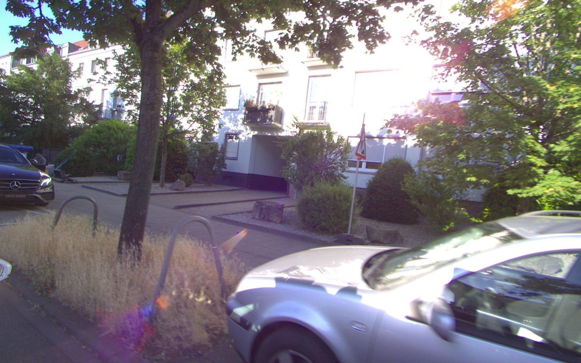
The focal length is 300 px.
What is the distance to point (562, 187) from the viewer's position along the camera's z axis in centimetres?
531

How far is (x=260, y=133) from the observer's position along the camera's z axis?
17.5 meters

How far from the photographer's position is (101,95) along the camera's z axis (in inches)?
1057

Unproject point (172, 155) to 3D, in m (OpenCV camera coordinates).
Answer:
(-7.26, -1.98, 18.11)

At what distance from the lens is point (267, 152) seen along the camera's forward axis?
1936cm

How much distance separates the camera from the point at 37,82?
19.1 meters

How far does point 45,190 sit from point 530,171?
1094cm

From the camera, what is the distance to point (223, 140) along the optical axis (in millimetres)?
18975

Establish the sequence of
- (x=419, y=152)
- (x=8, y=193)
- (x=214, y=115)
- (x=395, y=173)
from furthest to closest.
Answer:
(x=214, y=115)
(x=419, y=152)
(x=395, y=173)
(x=8, y=193)

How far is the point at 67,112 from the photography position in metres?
21.5

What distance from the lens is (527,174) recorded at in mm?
6525

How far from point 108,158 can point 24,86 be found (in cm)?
756

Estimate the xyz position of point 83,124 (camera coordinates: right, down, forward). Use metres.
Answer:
(-16.10, -4.87, 23.13)

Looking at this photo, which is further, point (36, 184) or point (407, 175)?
point (407, 175)

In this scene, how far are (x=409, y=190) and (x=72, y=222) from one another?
30.3 ft

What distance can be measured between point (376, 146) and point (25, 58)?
40.0 ft

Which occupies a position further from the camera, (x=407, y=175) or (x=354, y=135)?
(x=354, y=135)

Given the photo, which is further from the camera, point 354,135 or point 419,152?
point 354,135

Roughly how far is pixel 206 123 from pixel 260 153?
570cm

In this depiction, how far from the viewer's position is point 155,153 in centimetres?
398

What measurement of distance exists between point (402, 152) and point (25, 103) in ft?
76.5

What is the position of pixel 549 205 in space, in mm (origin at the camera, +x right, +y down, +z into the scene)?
(6984, 416, 8105)

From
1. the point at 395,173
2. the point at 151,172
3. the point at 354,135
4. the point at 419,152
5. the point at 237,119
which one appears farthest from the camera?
the point at 237,119
